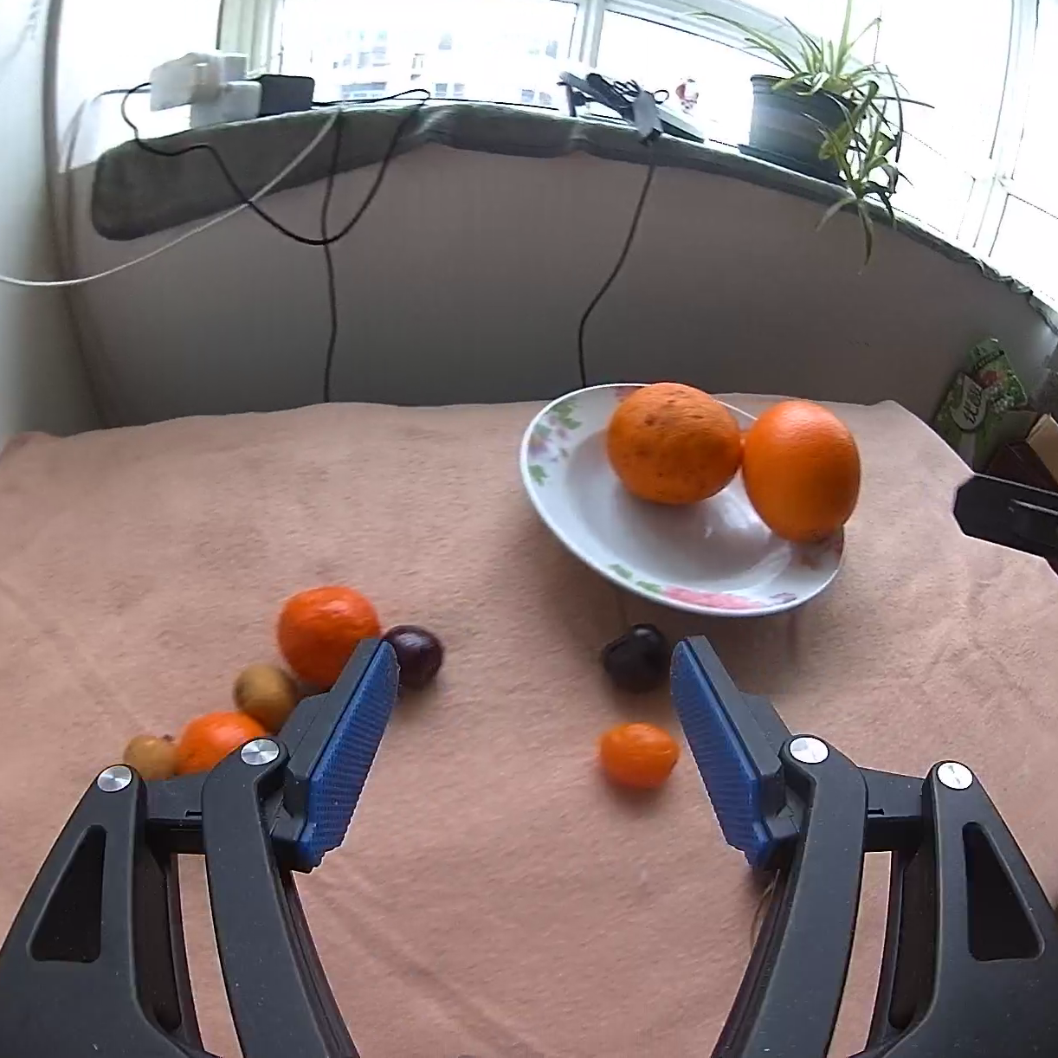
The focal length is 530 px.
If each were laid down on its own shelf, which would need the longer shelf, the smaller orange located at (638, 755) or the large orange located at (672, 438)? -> the large orange
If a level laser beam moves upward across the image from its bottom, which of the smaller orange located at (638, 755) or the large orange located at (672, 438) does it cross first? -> the smaller orange
